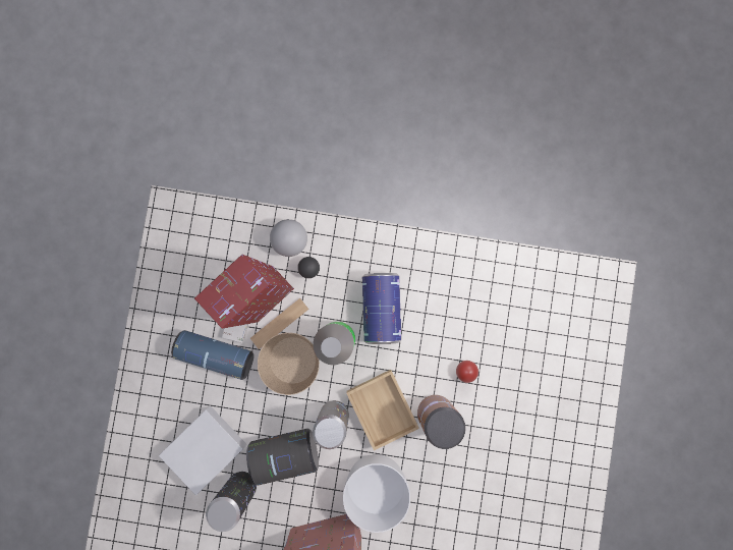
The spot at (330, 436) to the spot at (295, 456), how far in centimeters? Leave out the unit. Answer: 9.9
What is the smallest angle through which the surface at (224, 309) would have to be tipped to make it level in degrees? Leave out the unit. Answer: 0
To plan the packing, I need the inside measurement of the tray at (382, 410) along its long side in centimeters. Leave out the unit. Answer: 10.2
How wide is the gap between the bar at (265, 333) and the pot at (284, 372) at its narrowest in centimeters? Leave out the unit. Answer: 1.0
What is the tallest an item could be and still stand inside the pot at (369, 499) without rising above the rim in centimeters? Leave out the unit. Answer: 6.4
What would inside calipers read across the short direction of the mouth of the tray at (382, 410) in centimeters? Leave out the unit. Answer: 7.9
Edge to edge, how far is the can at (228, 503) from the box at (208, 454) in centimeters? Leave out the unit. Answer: 2.0
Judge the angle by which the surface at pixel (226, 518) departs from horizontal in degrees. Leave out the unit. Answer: 0
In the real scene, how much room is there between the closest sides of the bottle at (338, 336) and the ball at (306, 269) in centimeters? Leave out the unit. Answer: 8.6
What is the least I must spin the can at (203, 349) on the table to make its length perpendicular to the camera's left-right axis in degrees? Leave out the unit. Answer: 74
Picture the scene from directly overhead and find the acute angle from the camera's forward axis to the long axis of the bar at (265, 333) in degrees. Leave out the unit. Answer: 50
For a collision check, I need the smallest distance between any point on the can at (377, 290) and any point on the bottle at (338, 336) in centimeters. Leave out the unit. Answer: 1.5
